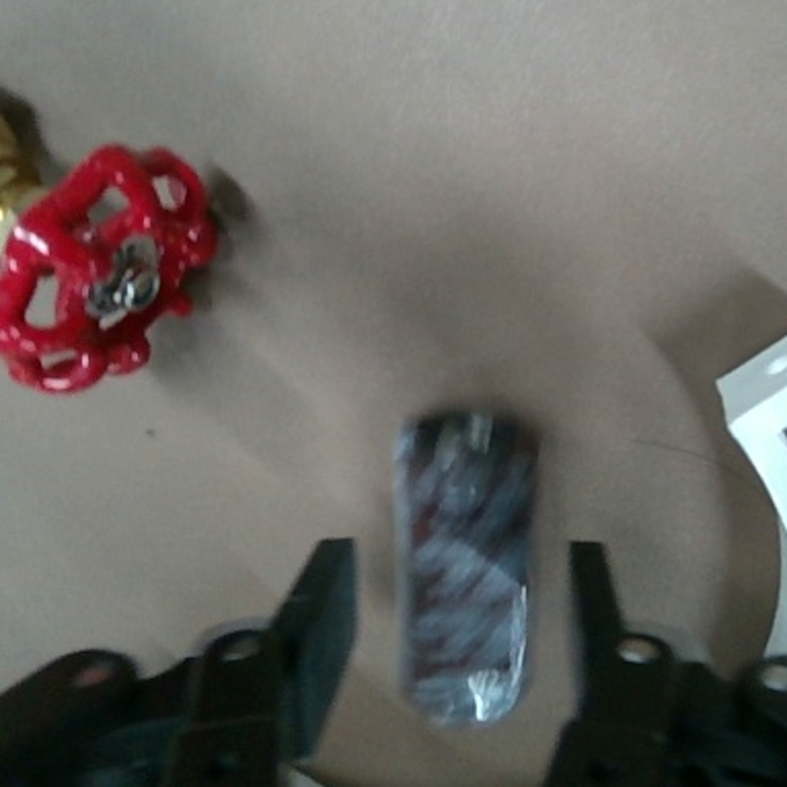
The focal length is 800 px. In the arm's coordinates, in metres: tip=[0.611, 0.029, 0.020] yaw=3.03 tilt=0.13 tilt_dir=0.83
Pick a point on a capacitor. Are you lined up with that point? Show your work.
Capacitor: at (465, 559)
Where the gripper would land: (461, 599)
Offset right in the image ≈ 0.001 m
Offset up in the image ≈ 0.008 m
Image right, in the arm's axes = (cos(yaw), sin(yaw)) = (cos(3.03), sin(3.03)) = (-0.994, 0.111)
Image up, in the arm's axes = (-sin(yaw), cos(yaw)) = (-0.111, -0.994)
Move = offset right × image right + offset up × image up = 0.001 × (-0.994, 0.111) + 0.008 × (-0.111, -0.994) = (-0.002, -0.008) m
New position = tip + move = (0.611, 0.029) + (-0.002, -0.008) = (0.609, 0.021) m
Distance to move = √((-0.002)² + (-0.008)²) = 0.008 m
Lined up (within 0.02 m)? 0.008 < 0.02, so yes
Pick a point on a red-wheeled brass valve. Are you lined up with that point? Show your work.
Red-wheeled brass valve: at (101, 268)
Where the gripper would land: (461, 599)
Offset right in the image ≈ -0.059 m
Offset up in the image ≈ 0.074 m
Image right, in the arm's axes = (cos(yaw), sin(yaw)) = (cos(3.03), sin(3.03)) = (-0.994, 0.111)
Image up, in the arm's axes = (-sin(yaw), cos(yaw)) = (-0.111, -0.994)
Move = offset right × image right + offset up × image up = -0.059 × (-0.994, 0.111) + 0.074 × (-0.111, -0.994) = (0.050, -0.080) m
New position = tip + move = (0.611, 0.029) + (0.050, -0.080) = (0.661, -0.051) m
Distance to move = √(0.050² + (-0.080)²) = 0.094 m
Lined up (within 0.02 m)? 0.094 ≥ 0.02, so no
